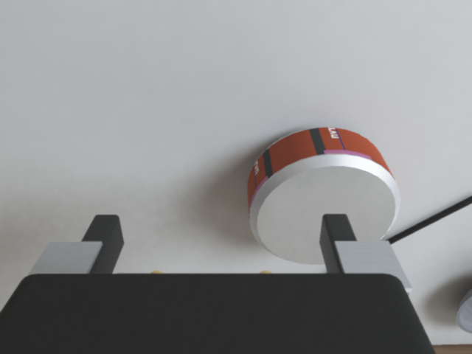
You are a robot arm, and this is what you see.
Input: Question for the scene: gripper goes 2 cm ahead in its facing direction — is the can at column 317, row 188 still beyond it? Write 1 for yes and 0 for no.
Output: 1
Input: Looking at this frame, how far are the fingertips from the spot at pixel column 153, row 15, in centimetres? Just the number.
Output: 10.4
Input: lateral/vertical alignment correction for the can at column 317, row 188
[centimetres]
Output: right by 4.9 / up by 0.2
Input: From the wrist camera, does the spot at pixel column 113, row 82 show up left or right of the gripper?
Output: left
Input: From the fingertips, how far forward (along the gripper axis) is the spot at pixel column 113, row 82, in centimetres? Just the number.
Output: 5.6
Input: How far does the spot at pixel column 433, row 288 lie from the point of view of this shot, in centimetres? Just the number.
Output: 32.3
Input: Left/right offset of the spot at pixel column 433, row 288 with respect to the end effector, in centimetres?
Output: right by 16.7
